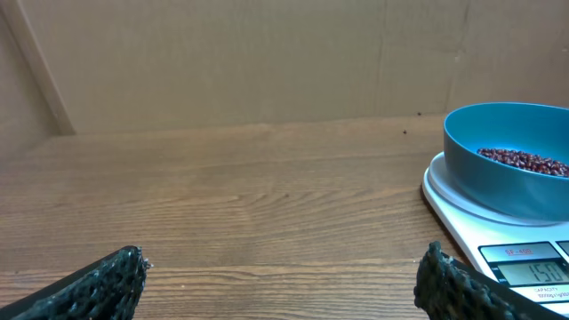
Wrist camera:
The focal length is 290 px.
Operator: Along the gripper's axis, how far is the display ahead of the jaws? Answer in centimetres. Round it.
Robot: Ignoring sideways offset, the display is ahead of the fingertips along the gripper's axis by 11 cm.
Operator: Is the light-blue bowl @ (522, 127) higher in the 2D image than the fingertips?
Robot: Yes.
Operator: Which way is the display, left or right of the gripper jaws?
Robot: To bring the tool in line with the display, nudge it right.
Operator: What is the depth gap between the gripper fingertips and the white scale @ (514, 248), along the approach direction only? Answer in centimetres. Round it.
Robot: The approach-axis offset between the TCP and the white scale is 13 cm.
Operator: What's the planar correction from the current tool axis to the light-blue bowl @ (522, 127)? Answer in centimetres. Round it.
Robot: In the gripper's own frame, pointing the fingers straight at the light-blue bowl @ (522, 127) calls for a shift of 29 cm to the right and 5 cm down.
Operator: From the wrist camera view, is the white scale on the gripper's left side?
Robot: No.
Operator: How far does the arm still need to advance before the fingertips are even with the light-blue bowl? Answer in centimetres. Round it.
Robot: For the fingertips to be even with the light-blue bowl, the arm must advance 27 cm.
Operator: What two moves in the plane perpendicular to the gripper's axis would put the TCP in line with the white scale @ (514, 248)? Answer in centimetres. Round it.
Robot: The in-plane displacement from the gripper axis to the white scale @ (514, 248) amounts to 22 cm to the right and 12 cm down.
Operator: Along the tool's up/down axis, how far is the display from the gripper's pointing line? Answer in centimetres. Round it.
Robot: The gripper's vertical error to the display, expressed in its own frame, is 13 cm down.
